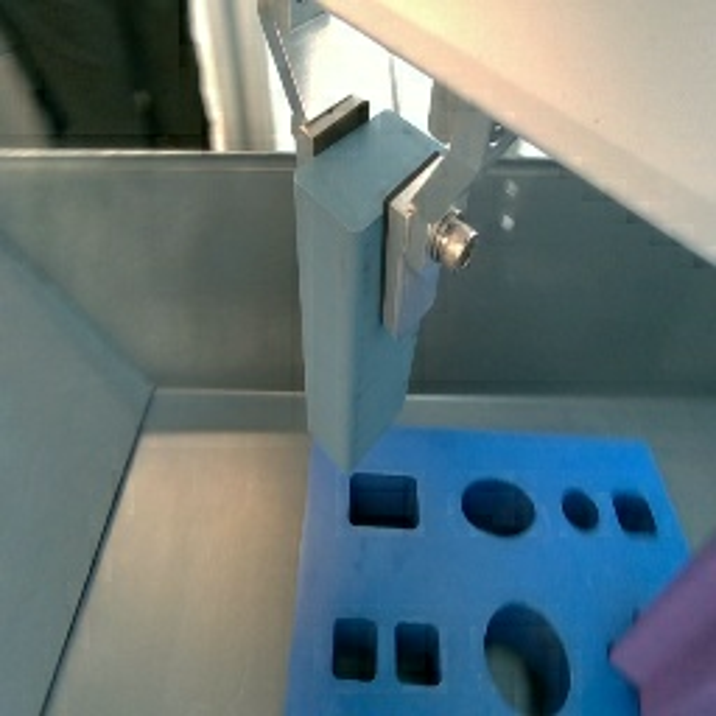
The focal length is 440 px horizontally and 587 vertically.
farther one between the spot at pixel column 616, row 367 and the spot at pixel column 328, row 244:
the spot at pixel column 616, row 367
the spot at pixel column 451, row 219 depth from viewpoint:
11.3 centimetres
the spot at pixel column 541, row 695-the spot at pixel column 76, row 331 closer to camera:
the spot at pixel column 541, row 695
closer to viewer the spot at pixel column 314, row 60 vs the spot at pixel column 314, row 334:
the spot at pixel column 314, row 60
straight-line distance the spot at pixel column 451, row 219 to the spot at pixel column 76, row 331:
34.3 centimetres
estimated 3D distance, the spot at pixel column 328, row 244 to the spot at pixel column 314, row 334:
3.3 centimetres
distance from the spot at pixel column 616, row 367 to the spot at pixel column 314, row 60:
35.3 centimetres
